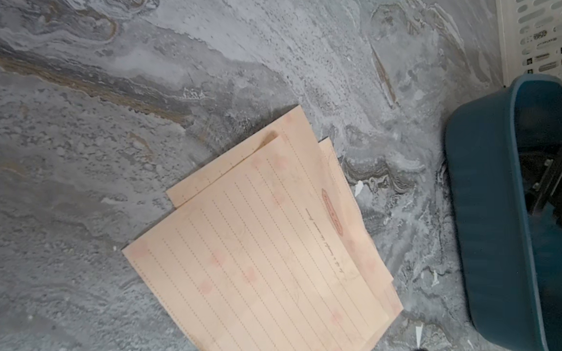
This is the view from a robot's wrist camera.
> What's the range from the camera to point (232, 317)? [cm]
18.2 cm
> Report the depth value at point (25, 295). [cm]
13.8 cm
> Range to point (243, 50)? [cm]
20.3 cm
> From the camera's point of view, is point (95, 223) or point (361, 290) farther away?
point (361, 290)
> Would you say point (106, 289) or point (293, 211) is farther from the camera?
point (293, 211)
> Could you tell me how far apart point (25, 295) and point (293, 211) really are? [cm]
13.6 cm
